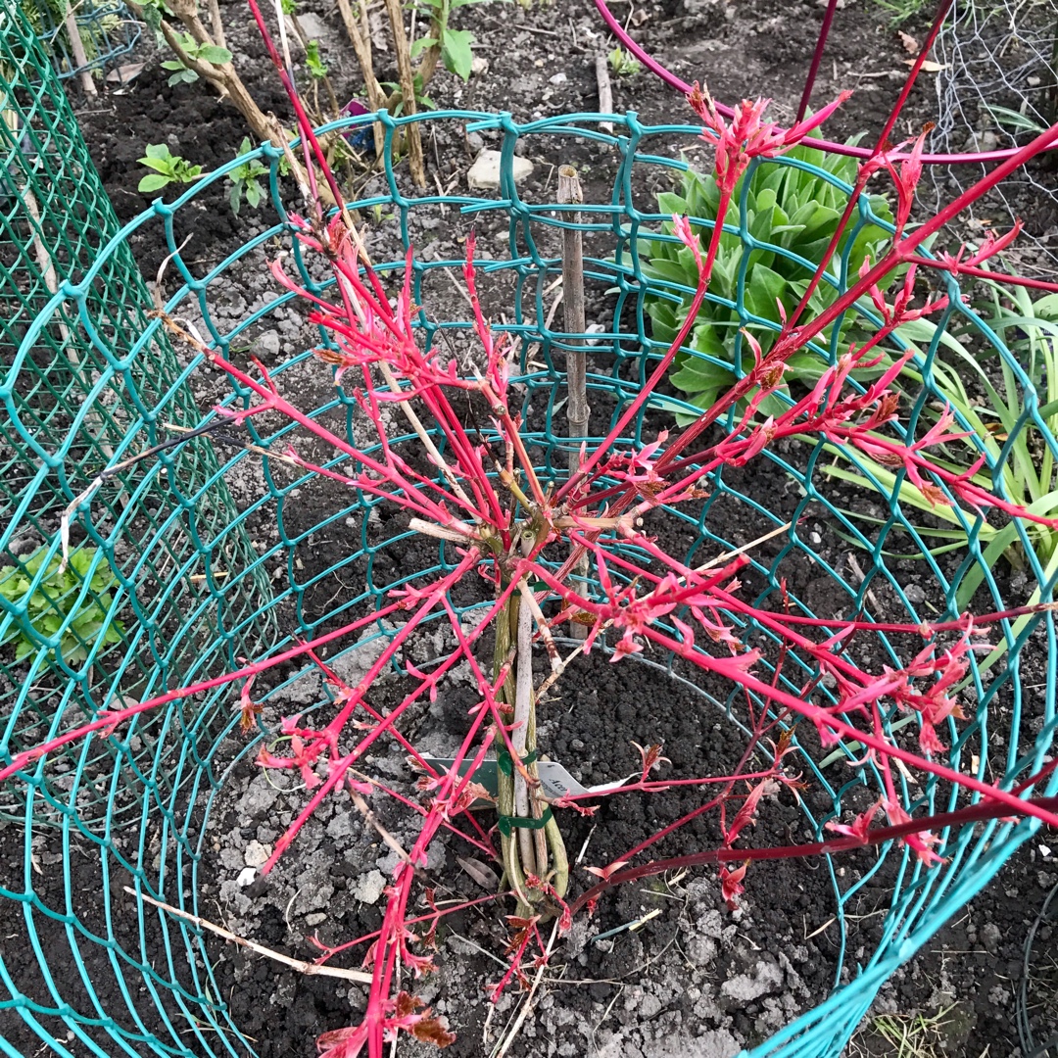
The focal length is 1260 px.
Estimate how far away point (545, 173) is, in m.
1.393
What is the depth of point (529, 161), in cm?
140.0
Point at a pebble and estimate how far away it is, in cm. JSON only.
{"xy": [491, 170], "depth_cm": 139.8}
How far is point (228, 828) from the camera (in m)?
0.985
